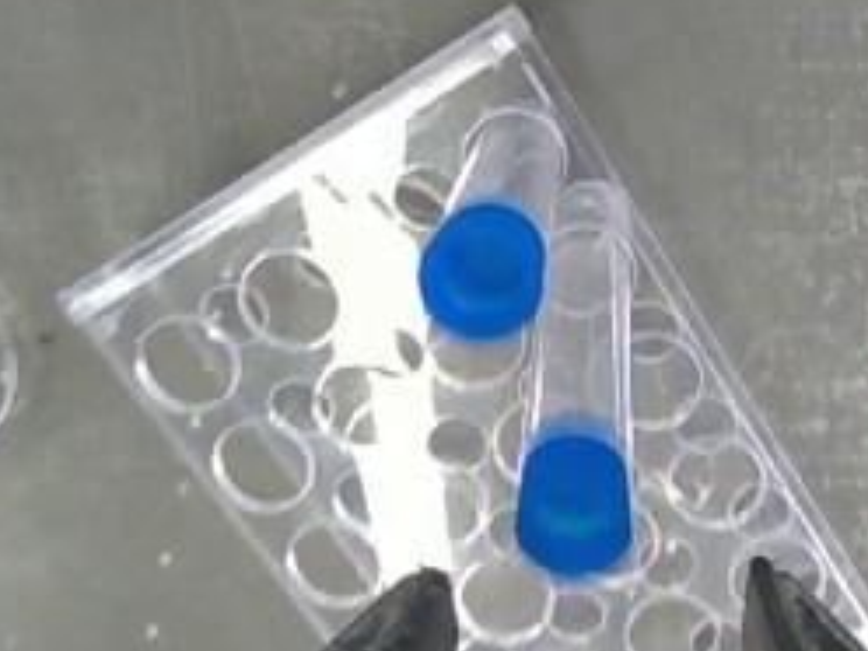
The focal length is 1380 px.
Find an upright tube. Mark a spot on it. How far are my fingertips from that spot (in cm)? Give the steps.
Where the fingertips would meet: at (598, 597), depth ≈ 14.9 cm
Upright tube: at (484, 271), depth ≈ 14.2 cm
Ahead = object depth − fingertip depth = 14.2 − 14.9 = -0.7 cm
Right of the fingertips ≈ -1.2 cm
Down from the fingertips ≈ -3.5 cm
Distance = √(ahead² + right² + down²) = √((-0.7)² + (-1.2)² + (-3.5)²) = 3.8 cm
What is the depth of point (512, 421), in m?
0.24
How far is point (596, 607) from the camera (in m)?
0.25
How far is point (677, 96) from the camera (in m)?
0.22
